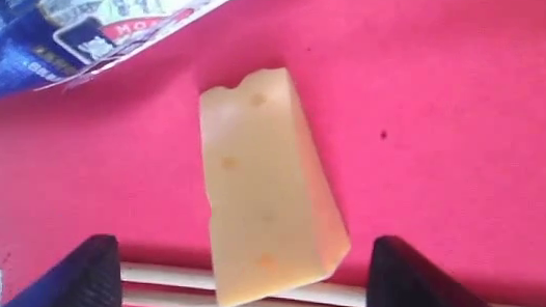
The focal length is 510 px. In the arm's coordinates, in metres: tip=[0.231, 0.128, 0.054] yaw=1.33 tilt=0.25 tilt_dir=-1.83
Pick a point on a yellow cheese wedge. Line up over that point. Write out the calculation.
Yellow cheese wedge: pixel (278, 232)
Spot straight below the gripper: (273, 210)
Error right in the picture ≈ 0.002 m
Error up in the picture ≈ -0.006 m
Picture right, in the arm's axes = (cos(yaw), sin(yaw)) = (cos(1.33), sin(1.33)) = (0.238, 0.971)
Picture up, in the arm's axes = (-sin(yaw), cos(yaw)) = (-0.971, 0.238)
Move = error right × picture right + error up × picture up = 0.002 × (0.238, 0.971) + (-0.006) × (-0.971, 0.238) = (0.006, 0.001) m
Goal = tip + move = (0.231, 0.128) + (0.006, 0.001) = (0.237, 0.129) m
Distance to move = √(0.006² + 0.001²) = 0.006 m
Lined up before the move (within 0.02 m)? 0.006 < 0.02, so yes
